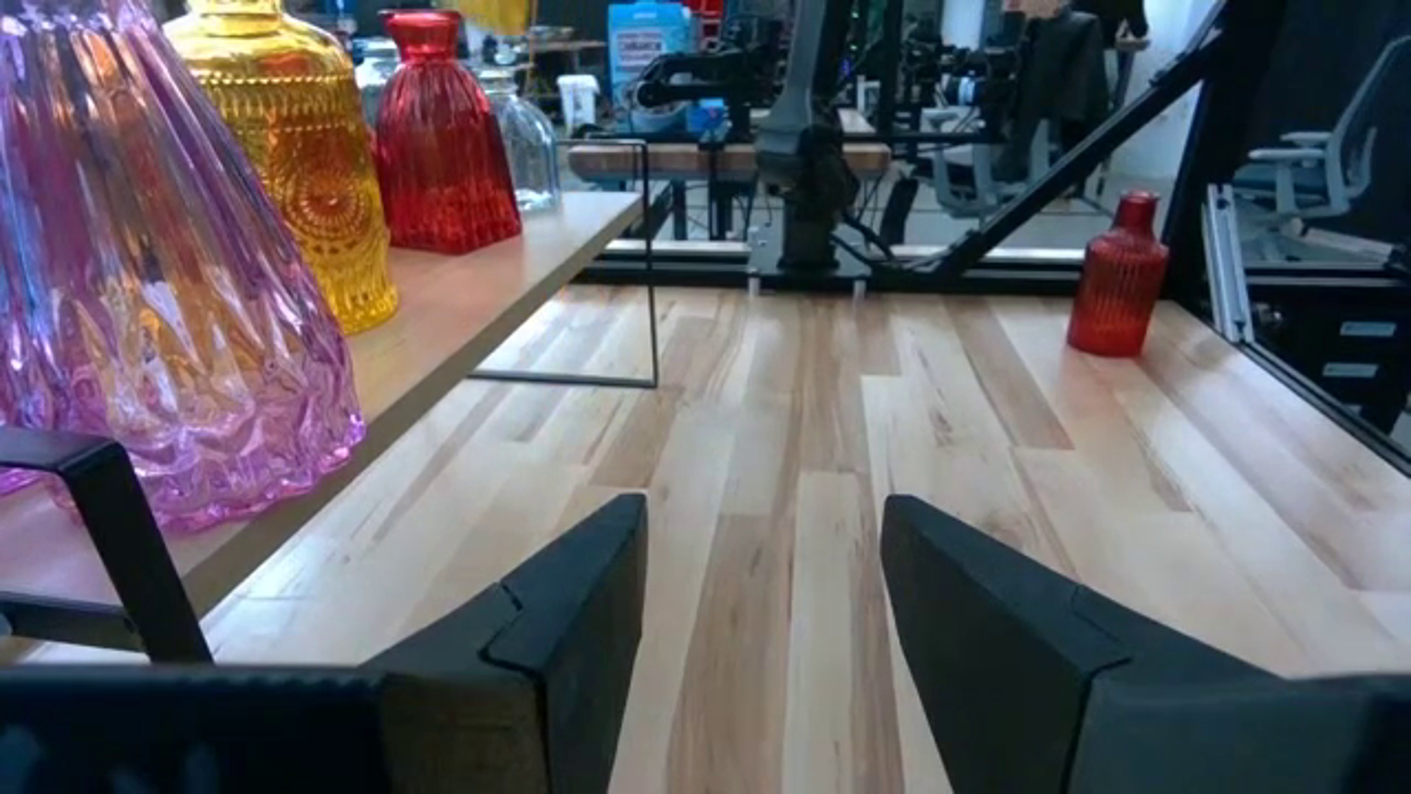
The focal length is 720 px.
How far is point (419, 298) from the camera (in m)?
0.296
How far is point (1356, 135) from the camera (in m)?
3.043
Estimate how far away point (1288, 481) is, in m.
0.420
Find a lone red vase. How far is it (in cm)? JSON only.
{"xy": [1116, 279], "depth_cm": 56.4}
